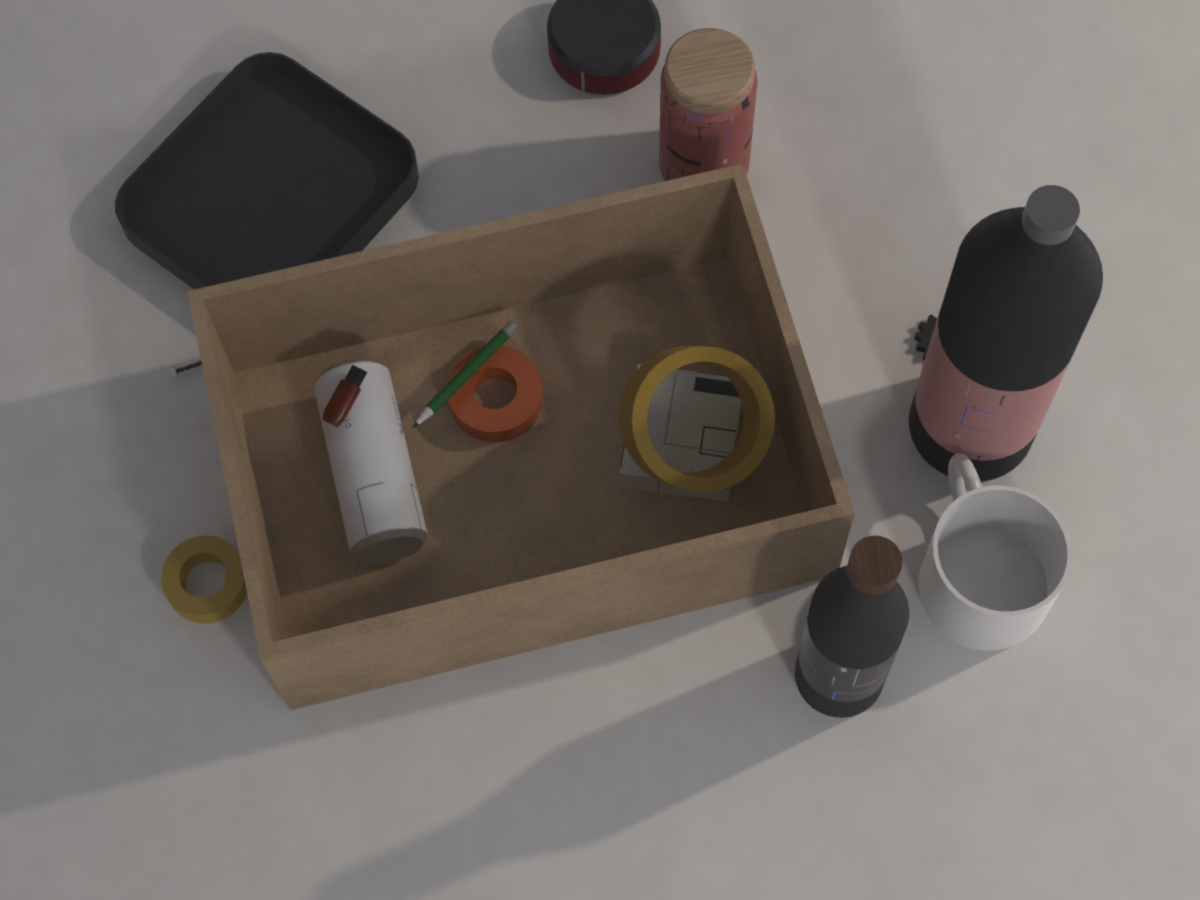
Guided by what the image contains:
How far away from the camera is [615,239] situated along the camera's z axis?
144.9 centimetres

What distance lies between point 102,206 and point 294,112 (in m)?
0.158

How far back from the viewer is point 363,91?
1.580 m

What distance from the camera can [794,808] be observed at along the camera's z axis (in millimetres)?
1369

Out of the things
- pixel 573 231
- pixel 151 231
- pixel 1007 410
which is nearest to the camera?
pixel 1007 410

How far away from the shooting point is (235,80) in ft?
5.151

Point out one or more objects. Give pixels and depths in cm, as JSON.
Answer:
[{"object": "pen", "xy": [467, 371], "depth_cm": 144.9}, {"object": "bottle", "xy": [1005, 334], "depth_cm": 124.0}]

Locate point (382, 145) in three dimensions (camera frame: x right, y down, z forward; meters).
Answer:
(-0.162, -0.226, 1.558)

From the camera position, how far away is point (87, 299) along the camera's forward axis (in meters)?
1.517

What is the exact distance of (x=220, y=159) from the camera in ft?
5.104

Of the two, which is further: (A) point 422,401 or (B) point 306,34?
(B) point 306,34

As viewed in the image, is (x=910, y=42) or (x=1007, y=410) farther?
(x=910, y=42)

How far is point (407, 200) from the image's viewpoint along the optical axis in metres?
1.543

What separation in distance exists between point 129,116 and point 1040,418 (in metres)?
0.710

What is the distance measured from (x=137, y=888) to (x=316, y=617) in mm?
211

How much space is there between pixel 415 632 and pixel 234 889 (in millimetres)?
211

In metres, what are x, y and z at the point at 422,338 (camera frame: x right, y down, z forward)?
(-0.127, -0.080, 1.498)

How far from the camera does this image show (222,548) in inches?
56.02
